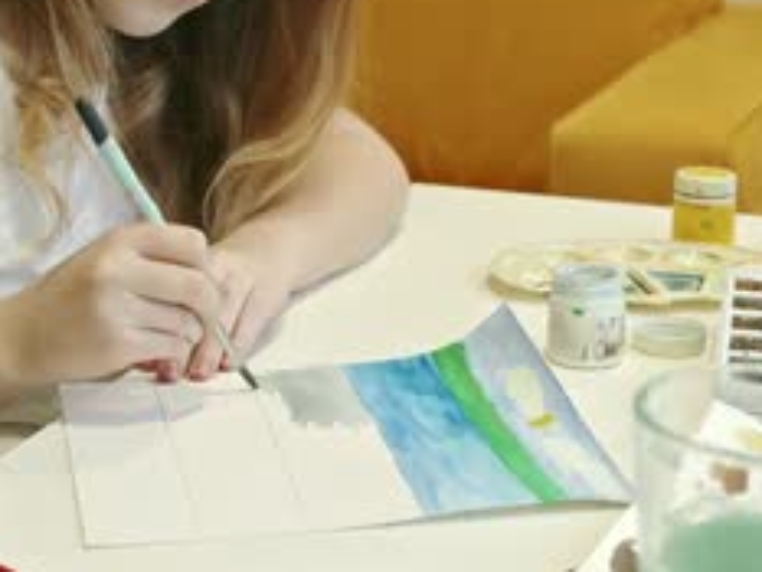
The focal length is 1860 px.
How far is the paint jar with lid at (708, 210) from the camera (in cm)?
136.0
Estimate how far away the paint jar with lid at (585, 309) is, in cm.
112.3
